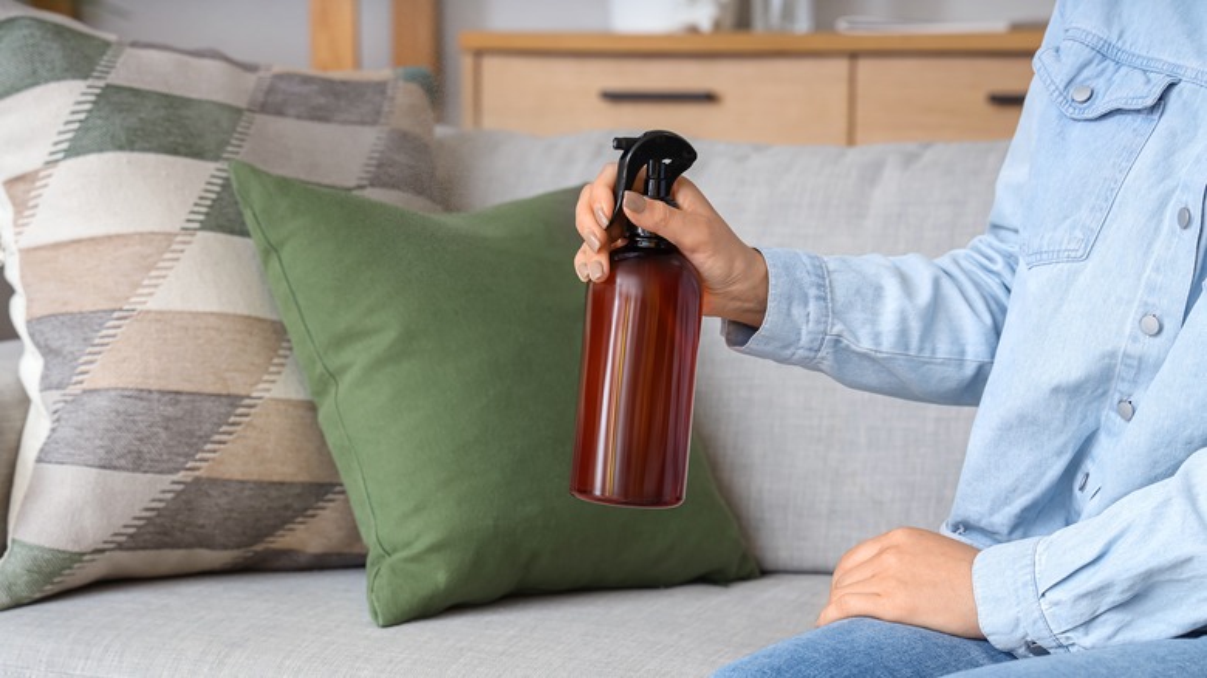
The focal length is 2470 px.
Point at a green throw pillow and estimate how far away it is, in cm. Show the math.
Pixel: (465, 400)
Endpoints: (237, 163), (608, 585)
Size in the image = sqrt((608 - 237)**2 + (585 - 163)**2) = 562 px
Physical size ~ 44.5 cm
Depth = focal length * physical size / size in the image = 2470 * 44.5 / 562 = 195.6 cm
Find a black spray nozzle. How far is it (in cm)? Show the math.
Pixel: (656, 167)
Endpoints: (608, 229), (675, 133)
Size in the image = sqrt((675 - 608)**2 + (229 - 133)**2) = 117 px
Physical size ~ 7.3 cm
Depth = focal length * physical size / size in the image = 2470 * 7.3 / 117 = 154.1 cm
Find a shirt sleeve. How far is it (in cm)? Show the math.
Pixel: (887, 318)
Endpoints: (723, 327), (1005, 315)
Size in the image = sqrt((1005 - 723)**2 + (327 - 315)**2) = 282 px
Physical size ~ 19.5 cm
Depth = focal length * physical size / size in the image = 2470 * 19.5 / 282 = 170.8 cm
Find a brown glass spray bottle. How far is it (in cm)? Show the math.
Pixel: (639, 350)
Endpoints: (627, 505), (655, 130)
Size in the image = sqrt((655 - 627)**2 + (505 - 130)**2) = 376 px
Physical size ~ 23.6 cm
Depth = focal length * physical size / size in the image = 2470 * 23.6 / 376 = 155.0 cm
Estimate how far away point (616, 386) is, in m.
1.553
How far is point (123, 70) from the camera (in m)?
2.067
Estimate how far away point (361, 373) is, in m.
1.951
